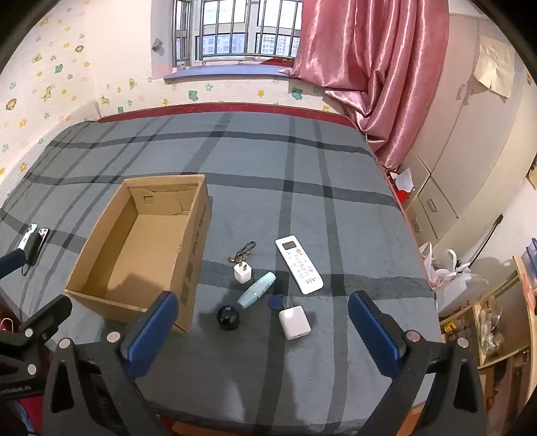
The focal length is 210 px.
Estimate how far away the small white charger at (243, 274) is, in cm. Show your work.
Physical size ≈ 3.8 cm
Endpoints: (237, 263), (247, 281)
Apparent size = √((247 − 237)² + (281 − 263)²) = 21 px
Distance = focal length × physical size ÷ apparent size = 210 × 3.8 ÷ 21 = 38.0 cm
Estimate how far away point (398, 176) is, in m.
1.279
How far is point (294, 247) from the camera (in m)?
0.432
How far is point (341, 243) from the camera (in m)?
0.454
